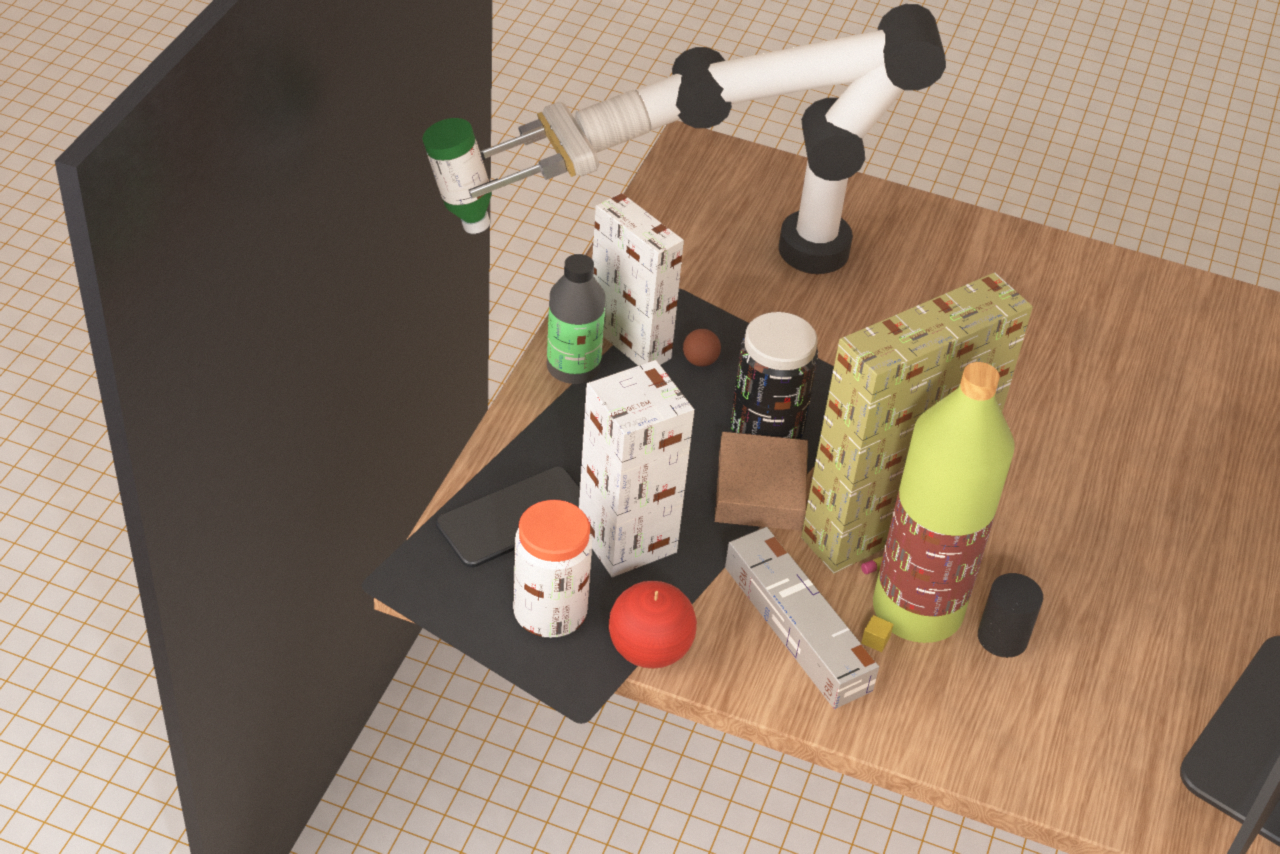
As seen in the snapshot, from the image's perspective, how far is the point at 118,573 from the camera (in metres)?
2.895

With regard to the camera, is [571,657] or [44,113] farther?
[44,113]

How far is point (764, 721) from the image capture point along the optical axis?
172.4 centimetres

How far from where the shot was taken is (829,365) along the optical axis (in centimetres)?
204.9

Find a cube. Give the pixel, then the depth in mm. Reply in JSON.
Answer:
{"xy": [877, 633], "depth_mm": 1775}

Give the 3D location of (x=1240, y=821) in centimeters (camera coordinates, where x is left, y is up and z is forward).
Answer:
(-52.6, -34.6, 167.8)

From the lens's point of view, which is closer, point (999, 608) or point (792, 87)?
point (999, 608)

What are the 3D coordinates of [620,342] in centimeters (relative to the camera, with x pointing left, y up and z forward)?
(2.1, 9.0, 203.4)

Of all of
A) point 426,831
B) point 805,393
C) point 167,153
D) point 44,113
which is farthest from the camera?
point 44,113

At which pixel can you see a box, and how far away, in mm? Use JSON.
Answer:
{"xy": [637, 279], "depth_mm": 1953}

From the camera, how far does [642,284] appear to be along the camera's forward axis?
1950mm

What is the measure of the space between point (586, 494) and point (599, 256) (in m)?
0.296

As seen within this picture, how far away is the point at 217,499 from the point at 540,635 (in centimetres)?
43.5

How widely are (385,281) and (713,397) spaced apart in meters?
0.484

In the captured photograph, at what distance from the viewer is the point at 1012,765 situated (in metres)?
1.708

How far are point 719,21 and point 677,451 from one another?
2.433 m

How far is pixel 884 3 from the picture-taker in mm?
4095

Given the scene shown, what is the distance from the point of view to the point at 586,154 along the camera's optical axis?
6.701 ft

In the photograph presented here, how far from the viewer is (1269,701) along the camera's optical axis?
176.4cm
